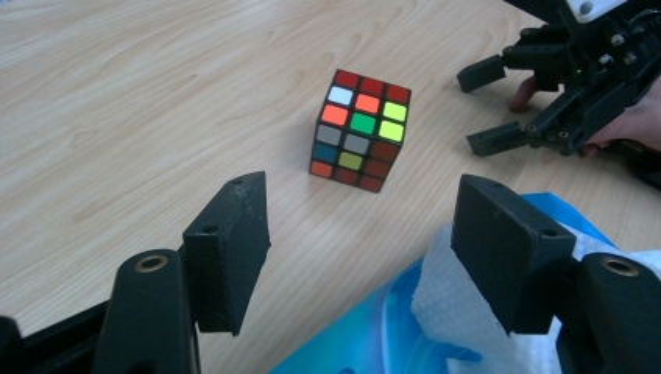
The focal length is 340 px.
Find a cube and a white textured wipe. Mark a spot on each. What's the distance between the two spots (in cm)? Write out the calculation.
Cube: pixel (364, 114), depth ≈ 21.9 cm
White textured wipe: pixel (451, 309), depth ≈ 12.8 cm
Gap in the image plane ≈ 9.7 cm
Depth gap = 21.9 - 12.8 = 9.1 cm
Total distance = sqrt(gap in the image plane^2 + depth gap^2) = sqrt(9.7^2 + 9.1^2) = 13.3 cm
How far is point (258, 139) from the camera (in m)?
0.267
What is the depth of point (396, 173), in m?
0.268
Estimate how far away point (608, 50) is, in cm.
22.6
